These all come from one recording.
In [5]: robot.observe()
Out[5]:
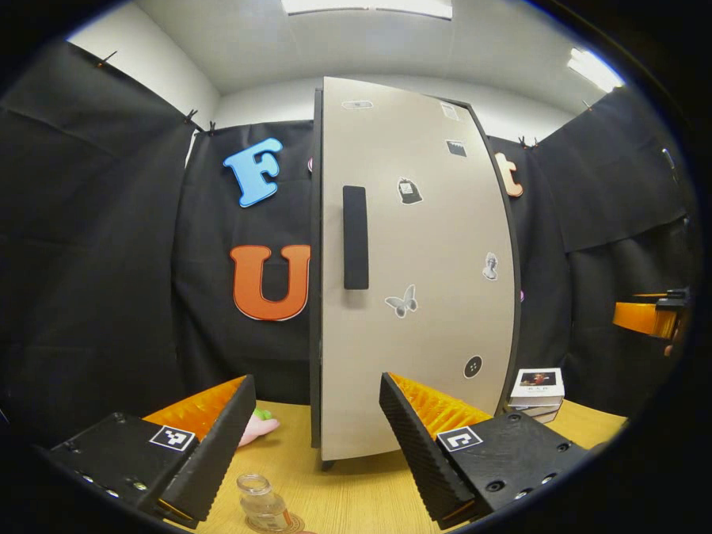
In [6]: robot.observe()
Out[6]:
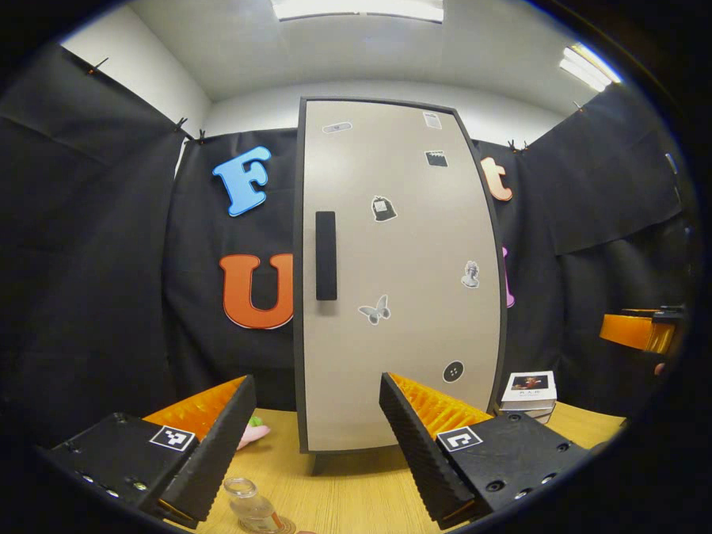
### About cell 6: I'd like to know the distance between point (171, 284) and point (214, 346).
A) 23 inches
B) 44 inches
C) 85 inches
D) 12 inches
D) 12 inches

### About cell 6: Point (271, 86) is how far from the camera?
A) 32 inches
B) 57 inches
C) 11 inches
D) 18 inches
B) 57 inches

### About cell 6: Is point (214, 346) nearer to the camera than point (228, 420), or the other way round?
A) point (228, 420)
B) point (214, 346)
A) point (228, 420)

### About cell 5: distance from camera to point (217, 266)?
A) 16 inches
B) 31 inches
B) 31 inches

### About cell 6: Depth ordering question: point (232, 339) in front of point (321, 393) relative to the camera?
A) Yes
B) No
B) No

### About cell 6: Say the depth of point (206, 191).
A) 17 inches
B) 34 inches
B) 34 inches

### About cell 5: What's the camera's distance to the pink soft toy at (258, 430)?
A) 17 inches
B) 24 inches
A) 17 inches

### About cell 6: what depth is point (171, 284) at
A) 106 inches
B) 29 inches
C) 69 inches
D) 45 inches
B) 29 inches

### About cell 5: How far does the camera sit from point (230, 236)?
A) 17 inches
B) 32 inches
B) 32 inches

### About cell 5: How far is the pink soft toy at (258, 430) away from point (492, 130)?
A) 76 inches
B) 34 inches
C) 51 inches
A) 76 inches

